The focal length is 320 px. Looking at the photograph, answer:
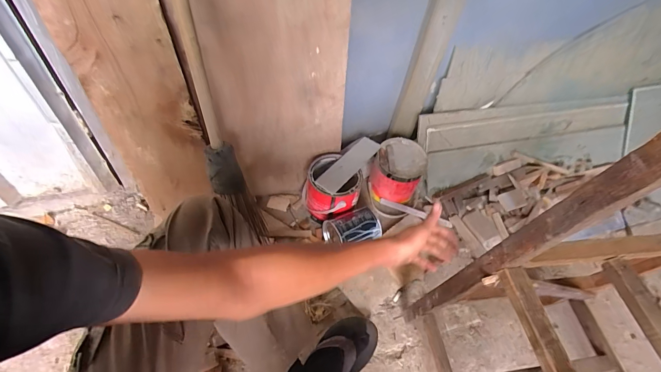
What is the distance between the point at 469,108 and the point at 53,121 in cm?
114.4

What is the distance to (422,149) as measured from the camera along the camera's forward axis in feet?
3.22

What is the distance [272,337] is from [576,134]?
123.0 cm

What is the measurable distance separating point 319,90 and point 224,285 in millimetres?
597

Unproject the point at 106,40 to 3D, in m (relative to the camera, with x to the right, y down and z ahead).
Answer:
(-0.403, -0.261, 0.575)

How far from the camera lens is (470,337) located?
2.600 feet

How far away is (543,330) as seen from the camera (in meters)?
0.40

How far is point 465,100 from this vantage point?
1.02 meters

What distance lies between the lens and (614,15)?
100.3 cm

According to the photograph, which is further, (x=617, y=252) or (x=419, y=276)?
(x=419, y=276)

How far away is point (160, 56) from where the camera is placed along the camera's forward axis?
2.017ft

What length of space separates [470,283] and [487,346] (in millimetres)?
386

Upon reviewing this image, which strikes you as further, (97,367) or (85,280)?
(97,367)

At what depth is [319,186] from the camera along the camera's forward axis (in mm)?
850

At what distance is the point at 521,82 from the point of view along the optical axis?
1031 millimetres

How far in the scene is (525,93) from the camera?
3.447 feet

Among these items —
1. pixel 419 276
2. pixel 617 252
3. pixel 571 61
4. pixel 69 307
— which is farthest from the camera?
pixel 571 61

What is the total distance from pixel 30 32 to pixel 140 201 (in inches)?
19.14

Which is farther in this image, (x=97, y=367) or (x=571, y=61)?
(x=571, y=61)

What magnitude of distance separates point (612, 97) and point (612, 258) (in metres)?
1.03

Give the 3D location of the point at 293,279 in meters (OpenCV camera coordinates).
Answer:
(-0.046, 0.115, 0.395)

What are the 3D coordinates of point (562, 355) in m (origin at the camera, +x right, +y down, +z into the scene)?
(0.275, 0.201, 0.380)

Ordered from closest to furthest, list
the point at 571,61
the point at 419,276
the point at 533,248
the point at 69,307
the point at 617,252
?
the point at 69,307, the point at 533,248, the point at 617,252, the point at 419,276, the point at 571,61
